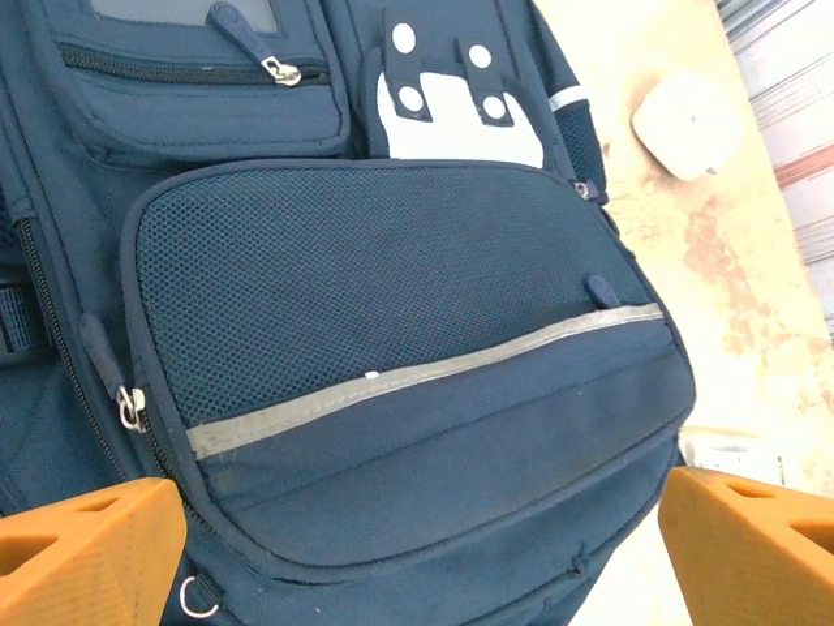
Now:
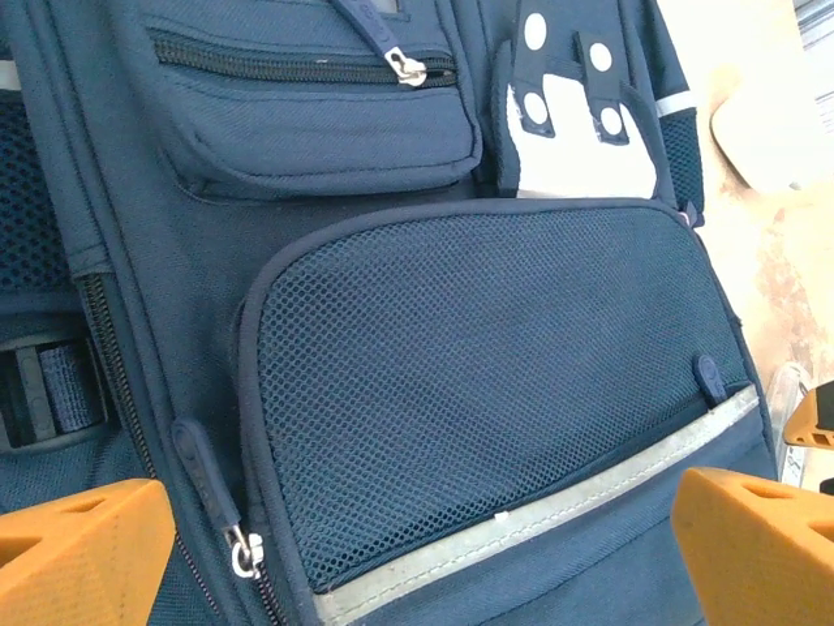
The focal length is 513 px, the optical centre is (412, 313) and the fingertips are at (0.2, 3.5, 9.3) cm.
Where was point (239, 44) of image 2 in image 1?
[135, 56]
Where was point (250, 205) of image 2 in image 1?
[146, 171]
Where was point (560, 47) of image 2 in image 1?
[439, 51]
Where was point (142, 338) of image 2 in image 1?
[58, 260]
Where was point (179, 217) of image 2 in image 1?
[88, 177]
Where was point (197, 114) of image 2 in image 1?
[95, 99]
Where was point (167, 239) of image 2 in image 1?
[79, 192]
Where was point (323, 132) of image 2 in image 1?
[206, 116]
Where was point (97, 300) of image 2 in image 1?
[26, 239]
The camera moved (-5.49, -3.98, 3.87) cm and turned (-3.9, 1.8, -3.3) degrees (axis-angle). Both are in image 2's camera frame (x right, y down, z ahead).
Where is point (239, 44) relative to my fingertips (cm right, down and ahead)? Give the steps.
In image 1: (135, 56)
Lens distortion: small
Corrected for the turn = (135, 56) rotated by (3.9, -1.8, 3.3) degrees = (120, -12)
Shift in x = 120 - 239 = -119 px
Pixels from centre = 120 - 412 = -292 px
Depth = (focal length * move right - pixels from centre * move ahead) / shift = (513 * (-5.49) - (-292) * 3.87) / (-119) = (-2816.37 - (-1130.04)) / (-119) = -1686.33 / (-119) = 14.2 cm
Right of the camera = (x - centre x) * depth / focal length = (239 - 412) * 14.2 / 513 = -4.8 cm
Down from the camera = (y - centre y) * depth / focal length = (44 - 313) * 14.2 / 513 = -7.4 cm
Offset = (right, down, depth) - fingertips = (-4.8, -7.4, 14.2) - (0.2, 3.5, 9.3) = (-5.0, -10.9, 4.9) cm
Between the fingers? no
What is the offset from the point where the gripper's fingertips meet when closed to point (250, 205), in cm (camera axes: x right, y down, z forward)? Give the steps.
In image 1: (146, 171)
Lens distortion: small
Corrected for the turn = (146, 171) rotated by (3.9, -1.8, 3.3) degrees = (129, 114)
Shift in x = 129 - 250 = -121 px
Pixels from centre = 129 - 412 = -283 px
Depth = (focal length * move right - pixels from centre * move ahead) / shift = (513 * (-5.49) - (-283) * 3.87) / (-121) = (-2816.37 - (-1095.21)) / (-121) = -1721.16 / (-121) = 14.2 cm
Right of the camera = (x - centre x) * depth / focal length = (250 - 412) * 14.2 / 513 = -4.5 cm
Down from the camera = (y - centre y) * depth / focal length = (205 - 313) * 14.2 / 513 = -3.0 cm
Offset = (right, down, depth) - fingertips = (-4.5, -3.0, 14.2) - (0.2, 3.5, 9.3) = (-4.7, -6.5, 4.9) cm
Between the fingers? no
